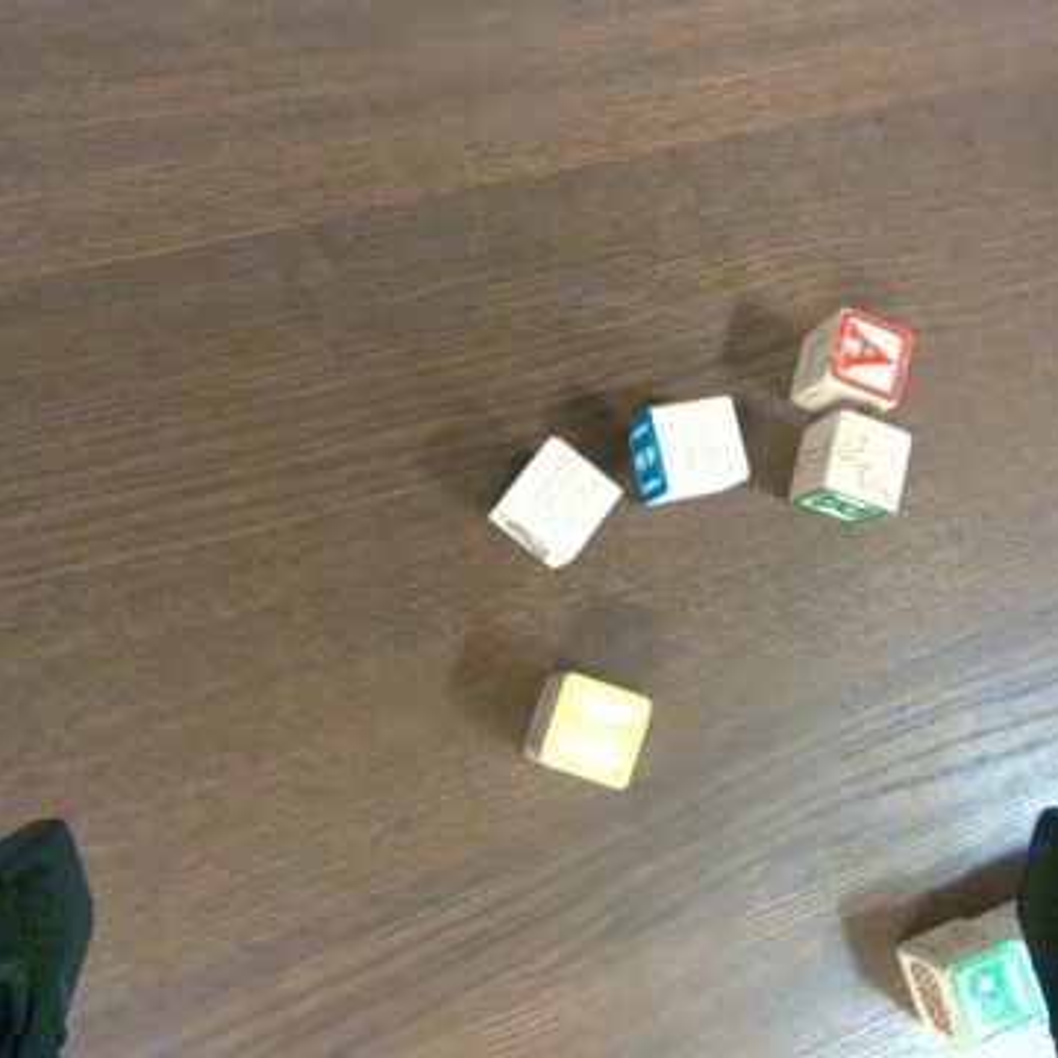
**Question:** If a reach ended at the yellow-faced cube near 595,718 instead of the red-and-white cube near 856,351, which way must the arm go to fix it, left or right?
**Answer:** right

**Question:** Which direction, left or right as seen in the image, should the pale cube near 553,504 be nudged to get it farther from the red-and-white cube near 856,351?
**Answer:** left

